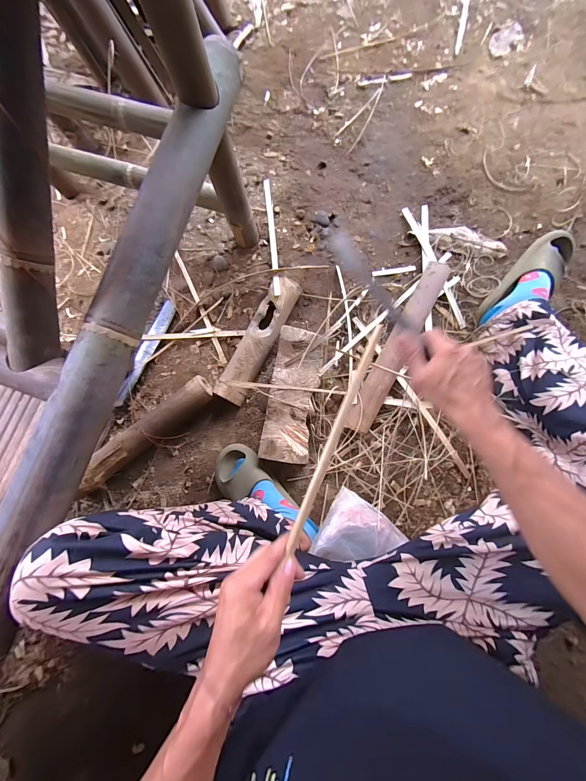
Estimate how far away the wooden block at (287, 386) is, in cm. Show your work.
Edges: (303, 329), (281, 463)
Real span ≈ 30.5 cm
Span in pixels = sqrt((303 - 281)^2 + (463 - 329)^2) = 136 px
Focal length ≈ 310 px
Distance = focal length * real span / span in pixels = 310 * 30.5 / 136 = 69.5 cm
